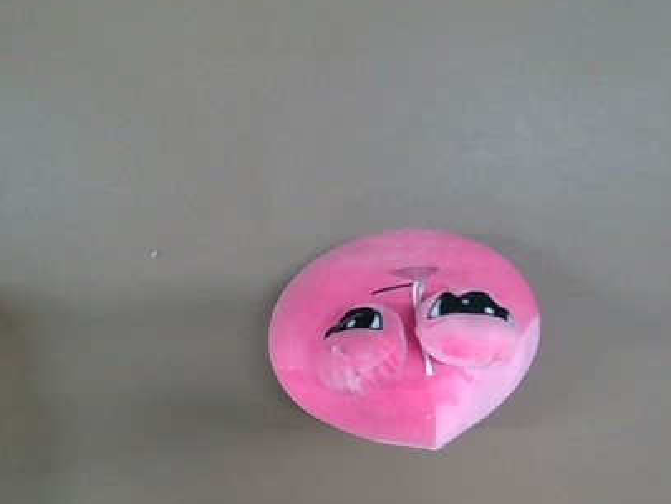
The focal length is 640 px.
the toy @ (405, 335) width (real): 16 cm
